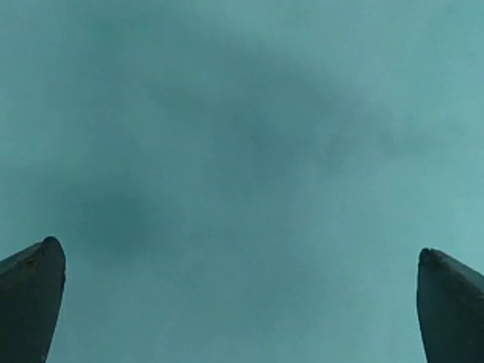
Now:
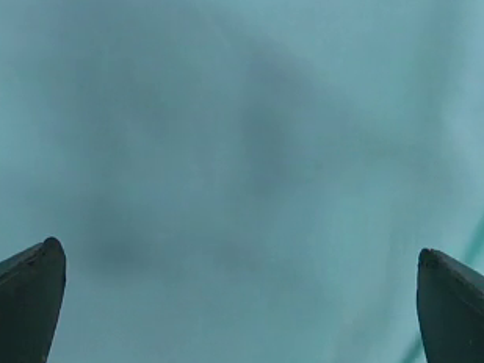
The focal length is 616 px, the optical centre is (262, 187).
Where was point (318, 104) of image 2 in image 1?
[74, 360]
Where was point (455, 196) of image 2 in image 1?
out of view
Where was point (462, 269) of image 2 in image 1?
on the gripper
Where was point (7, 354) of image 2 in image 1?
on the gripper
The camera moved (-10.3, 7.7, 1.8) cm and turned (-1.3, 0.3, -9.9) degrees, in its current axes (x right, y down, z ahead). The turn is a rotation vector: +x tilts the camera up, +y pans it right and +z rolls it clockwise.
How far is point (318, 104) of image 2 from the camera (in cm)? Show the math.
Same point in image 1: (74, 360)
Lens distortion: small
Without the rotation = (74, 360) rotated by (1.3, -0.3, 9.9) degrees = (46, 310)
Shift in x = 46 − 318 = -272 px
Pixels from centre = 46 − 262 = -216 px
Depth = (focal length × move right − pixels from centre × move ahead) / shift = (616 × (-10.3) − (-216) × 1.8) / (-272) = (-6344.8 − (-388.8)) / (-272) = -5956 / (-272) = 21.9 cm
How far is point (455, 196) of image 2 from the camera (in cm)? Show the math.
Same point in image 1: out of view, so can't triangulate
Depth ≈ 25.5 cm
